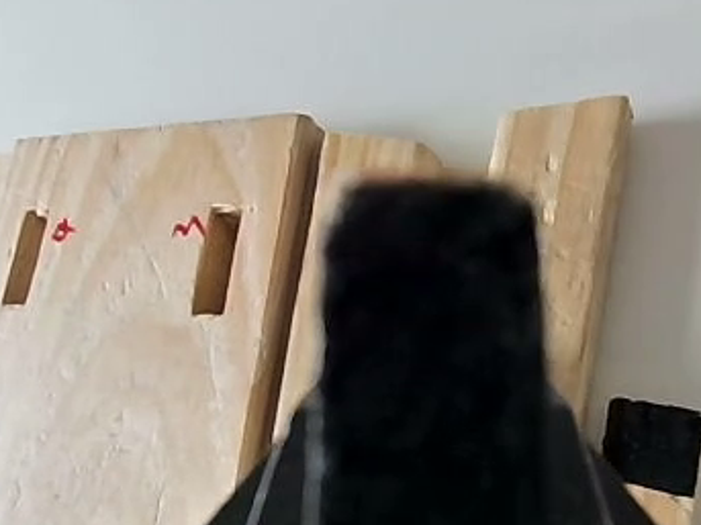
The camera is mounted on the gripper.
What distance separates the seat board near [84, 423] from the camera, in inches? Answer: I'd say 8.5 inches.
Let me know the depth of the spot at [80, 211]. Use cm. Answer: Close to 25.3 centimeters.
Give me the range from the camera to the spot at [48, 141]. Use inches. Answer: Maybe 10.9 inches.
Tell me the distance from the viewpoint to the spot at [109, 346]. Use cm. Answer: I'd say 22.2 centimeters.
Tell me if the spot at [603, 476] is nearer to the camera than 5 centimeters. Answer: No
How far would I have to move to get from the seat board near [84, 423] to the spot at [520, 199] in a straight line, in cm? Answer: My estimate is 19.0 centimeters.
